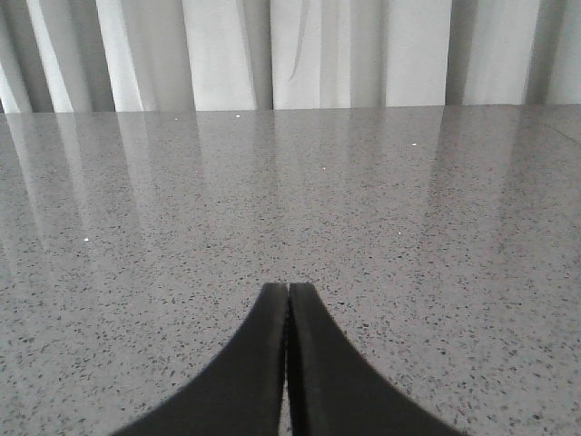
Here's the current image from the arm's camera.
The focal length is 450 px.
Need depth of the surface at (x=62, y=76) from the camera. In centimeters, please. 71.9 centimeters
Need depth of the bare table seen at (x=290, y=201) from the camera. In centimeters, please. 41.9 centimeters
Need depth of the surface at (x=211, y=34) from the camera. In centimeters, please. 68.6 centimeters
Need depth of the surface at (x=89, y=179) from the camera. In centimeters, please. 47.8 centimeters
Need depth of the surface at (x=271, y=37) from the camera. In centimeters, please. 68.6 centimeters
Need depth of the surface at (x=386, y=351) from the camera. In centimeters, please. 24.2 centimeters
